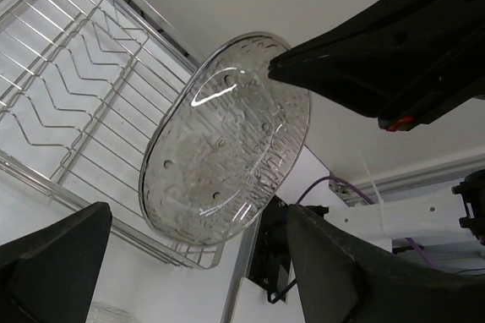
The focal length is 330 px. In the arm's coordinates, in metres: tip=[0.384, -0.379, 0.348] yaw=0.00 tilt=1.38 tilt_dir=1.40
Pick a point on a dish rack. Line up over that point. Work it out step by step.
Dish rack: pixel (61, 83)
Where the gripper would land: (19, 277)
Error right in the picture ≈ -0.006 m (measured in the arm's xy plane; from this camera angle, the point appears right of the landing spot)
Error up in the picture ≈ 0.270 m
Picture right, in the arm's axes = (cos(yaw), sin(yaw)) = (cos(0.00), sin(0.00)) = (1.000, 0.000)
Picture up, in the arm's axes = (-sin(yaw), cos(yaw)) = (0.000, 1.000)
Move = error right × picture right + error up × picture up = -0.006 × (1.000, 0.000) + 0.270 × (0.000, 1.000) = (-0.006, 0.270) m
Target = tip + move = (0.384, -0.379) + (-0.006, 0.270) = (0.378, -0.109) m
Length of the move = √((-0.006)² + 0.270²) = 0.270 m
Lined up before the move (within 0.02 m)? 0.270 ≥ 0.02, so no
